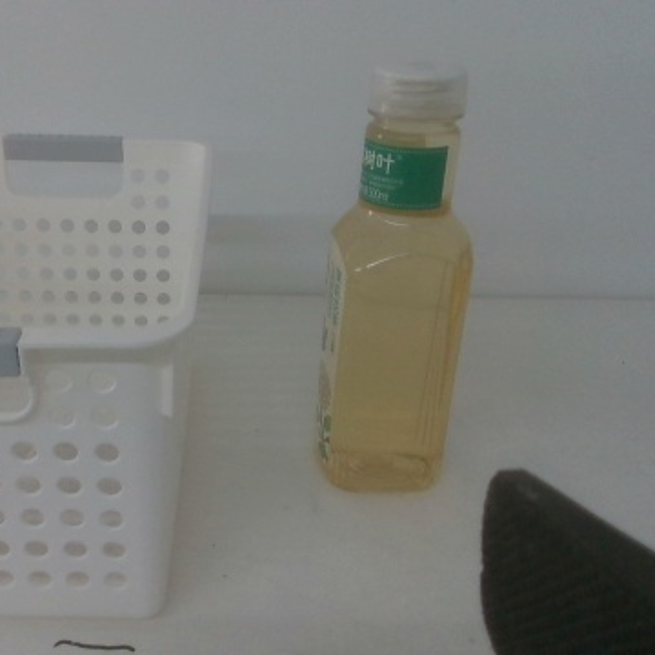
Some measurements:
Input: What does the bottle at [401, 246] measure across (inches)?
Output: ~2.4 in
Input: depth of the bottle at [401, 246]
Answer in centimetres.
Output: ~34.5 cm
